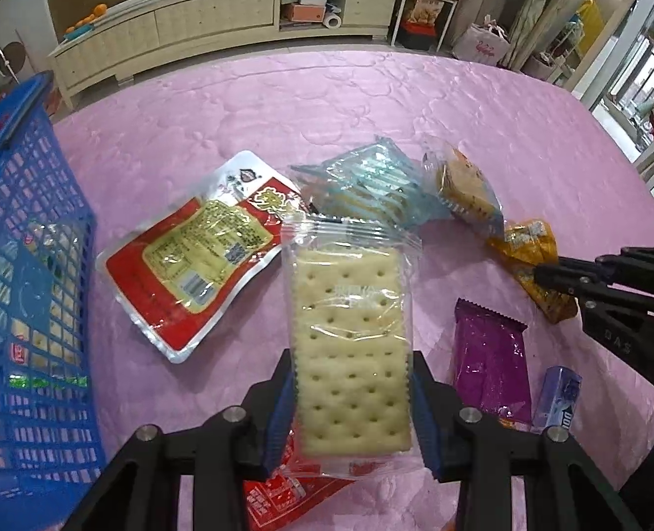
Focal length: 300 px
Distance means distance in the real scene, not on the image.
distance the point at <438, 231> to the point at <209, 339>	14.9 cm
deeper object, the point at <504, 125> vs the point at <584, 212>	the point at <504, 125>
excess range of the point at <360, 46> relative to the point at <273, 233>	93.4 cm
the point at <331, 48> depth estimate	106.7 cm
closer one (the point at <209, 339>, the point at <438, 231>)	the point at <209, 339>
